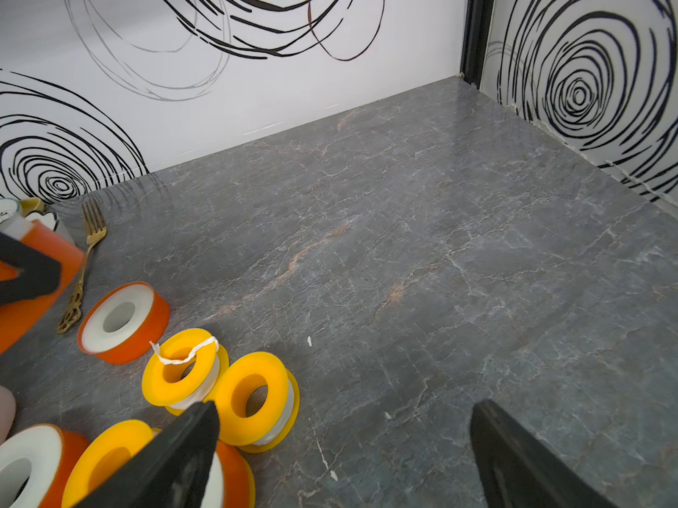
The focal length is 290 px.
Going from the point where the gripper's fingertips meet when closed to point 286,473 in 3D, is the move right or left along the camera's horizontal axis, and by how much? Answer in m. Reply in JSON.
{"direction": "left", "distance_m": 0.036}

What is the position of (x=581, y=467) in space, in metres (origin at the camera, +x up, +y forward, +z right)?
(-0.114, 0.161, 0.139)

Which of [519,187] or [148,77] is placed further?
[148,77]

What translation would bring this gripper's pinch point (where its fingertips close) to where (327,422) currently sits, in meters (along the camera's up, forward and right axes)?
(-0.061, 0.107, -0.010)

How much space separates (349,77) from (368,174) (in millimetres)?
227

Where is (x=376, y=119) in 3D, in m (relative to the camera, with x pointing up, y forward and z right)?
(0.204, 0.460, 0.062)

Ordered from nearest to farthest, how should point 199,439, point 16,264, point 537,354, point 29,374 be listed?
point 199,439, point 16,264, point 537,354, point 29,374

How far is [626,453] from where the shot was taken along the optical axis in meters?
0.161

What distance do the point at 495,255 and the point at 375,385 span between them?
15.5 centimetres

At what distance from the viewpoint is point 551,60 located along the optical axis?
1.263 ft

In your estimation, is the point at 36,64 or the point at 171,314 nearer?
the point at 171,314

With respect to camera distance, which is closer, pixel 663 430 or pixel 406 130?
pixel 663 430

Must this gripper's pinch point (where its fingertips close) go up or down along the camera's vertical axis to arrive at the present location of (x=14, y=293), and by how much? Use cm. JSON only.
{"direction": "up", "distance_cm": 3.4}

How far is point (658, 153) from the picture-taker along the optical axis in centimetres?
29.7

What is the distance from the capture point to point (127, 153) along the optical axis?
0.499 meters

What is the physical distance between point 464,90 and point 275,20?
315 millimetres

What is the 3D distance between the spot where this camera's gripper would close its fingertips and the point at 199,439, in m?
0.045

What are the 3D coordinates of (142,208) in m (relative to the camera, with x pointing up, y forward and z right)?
(0.063, 0.429, -0.294)

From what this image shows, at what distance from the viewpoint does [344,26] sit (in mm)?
454

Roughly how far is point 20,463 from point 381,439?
0.844 ft

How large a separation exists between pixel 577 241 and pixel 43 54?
0.691m

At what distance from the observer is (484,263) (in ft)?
0.841

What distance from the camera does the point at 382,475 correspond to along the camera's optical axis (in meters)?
0.177

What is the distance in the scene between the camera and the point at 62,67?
414mm

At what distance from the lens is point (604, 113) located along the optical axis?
33.7 cm

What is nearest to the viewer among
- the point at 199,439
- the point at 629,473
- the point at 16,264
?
the point at 199,439

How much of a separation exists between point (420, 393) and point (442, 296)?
7.9cm
